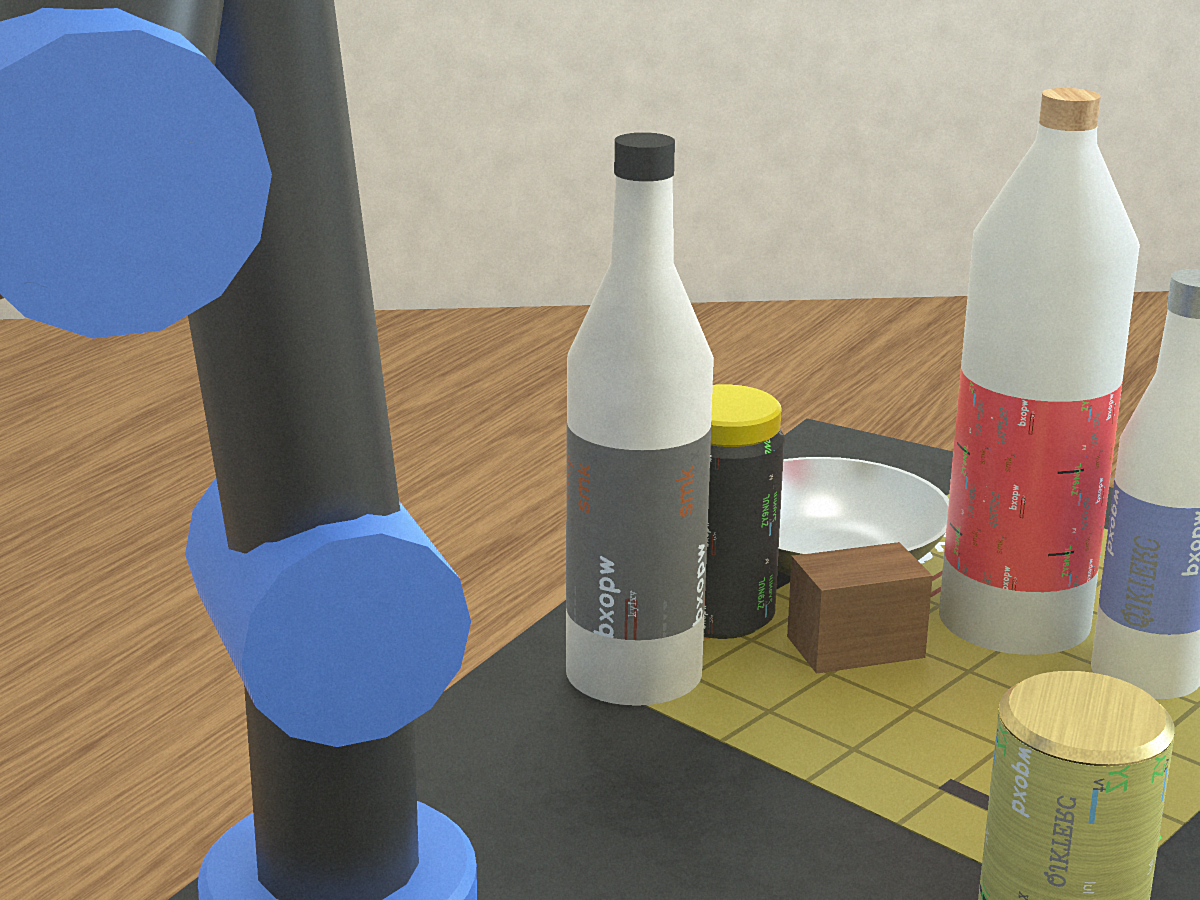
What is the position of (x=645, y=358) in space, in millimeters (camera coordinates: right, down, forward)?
(23, -46, 971)

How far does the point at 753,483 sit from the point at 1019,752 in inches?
11.37

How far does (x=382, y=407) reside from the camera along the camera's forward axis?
761 mm

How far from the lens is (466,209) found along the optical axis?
152.08 inches

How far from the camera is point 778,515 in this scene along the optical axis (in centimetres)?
109.9

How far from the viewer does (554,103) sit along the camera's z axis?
3796mm

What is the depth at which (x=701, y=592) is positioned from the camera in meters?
1.044

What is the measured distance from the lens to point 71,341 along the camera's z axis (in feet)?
12.277

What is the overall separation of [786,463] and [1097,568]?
0.228 metres

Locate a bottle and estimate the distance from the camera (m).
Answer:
(1039, 393), 1.038 m

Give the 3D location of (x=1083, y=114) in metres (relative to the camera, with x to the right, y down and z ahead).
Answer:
(0.251, -0.174, 1.007)

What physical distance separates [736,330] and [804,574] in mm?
2781

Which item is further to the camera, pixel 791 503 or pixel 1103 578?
pixel 791 503

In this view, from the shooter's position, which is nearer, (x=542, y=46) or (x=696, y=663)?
(x=696, y=663)

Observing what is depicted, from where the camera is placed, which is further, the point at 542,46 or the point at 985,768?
the point at 542,46

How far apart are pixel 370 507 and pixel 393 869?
0.172 m

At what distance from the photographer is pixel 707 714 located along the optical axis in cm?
103.8

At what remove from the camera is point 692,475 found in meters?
1.004
